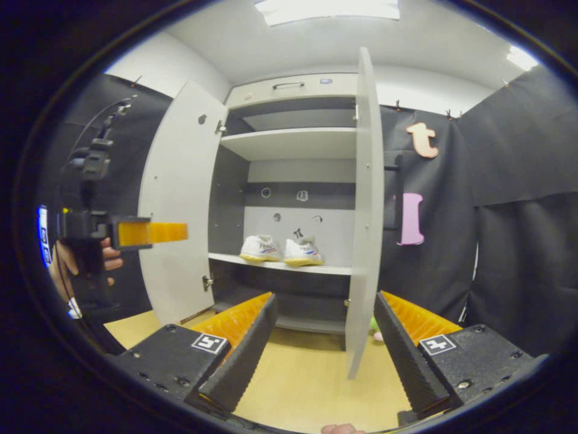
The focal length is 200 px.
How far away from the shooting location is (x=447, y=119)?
2.677 ft

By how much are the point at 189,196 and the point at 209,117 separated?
31.3 cm

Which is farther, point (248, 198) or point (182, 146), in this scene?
point (248, 198)

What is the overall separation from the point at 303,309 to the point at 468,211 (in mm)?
1063

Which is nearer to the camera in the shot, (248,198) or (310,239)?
(310,239)

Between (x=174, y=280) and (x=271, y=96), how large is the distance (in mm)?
748

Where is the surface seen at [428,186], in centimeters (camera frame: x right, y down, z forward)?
(75.9, -20.2, 84.8)

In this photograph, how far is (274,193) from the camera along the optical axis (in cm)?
83.0

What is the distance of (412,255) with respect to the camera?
850mm

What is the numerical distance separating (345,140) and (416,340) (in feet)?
2.061

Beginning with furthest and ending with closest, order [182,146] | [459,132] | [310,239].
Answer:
[459,132], [310,239], [182,146]

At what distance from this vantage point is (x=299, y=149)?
0.689m

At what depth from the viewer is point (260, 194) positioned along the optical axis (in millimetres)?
851

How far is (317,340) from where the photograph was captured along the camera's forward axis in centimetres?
53.1

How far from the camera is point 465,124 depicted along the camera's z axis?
712 millimetres

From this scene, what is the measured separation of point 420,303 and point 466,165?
39.60 inches

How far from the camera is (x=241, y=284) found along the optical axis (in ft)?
2.579

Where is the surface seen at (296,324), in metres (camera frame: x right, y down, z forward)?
(0.008, 0.358, 0.487)

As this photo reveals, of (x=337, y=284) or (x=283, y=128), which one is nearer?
(x=337, y=284)

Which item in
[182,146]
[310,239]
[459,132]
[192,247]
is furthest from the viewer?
[459,132]

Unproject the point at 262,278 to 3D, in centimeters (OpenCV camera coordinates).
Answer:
(-12.4, 29.9, 79.1)

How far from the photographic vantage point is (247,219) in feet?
2.835

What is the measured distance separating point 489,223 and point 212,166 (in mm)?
1332
